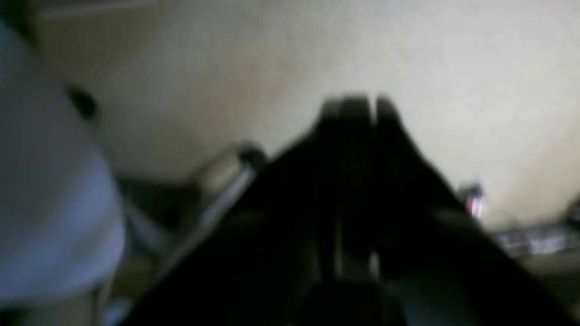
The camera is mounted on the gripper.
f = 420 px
What's the z-distance of point (72, 231) from the camera?
a. 122.4 cm
b. 587.6 cm
c. 55.8 cm
d. 268.1 cm
c
What's the z-distance of point (59, 275) from the camera?
a. 85.3 cm
b. 57.8 cm
b
What's the z-distance of point (135, 12) from the camera?
a. 145.8 cm
b. 89.8 cm
c. 384.6 cm
d. 236.8 cm
b
What's the z-distance of point (446, 143) from the camera?
a. 117.8 cm
b. 80.6 cm
a
What's the z-distance of point (283, 55) from the camera?
a. 148.8 cm
b. 230.1 cm
c. 96.3 cm
c
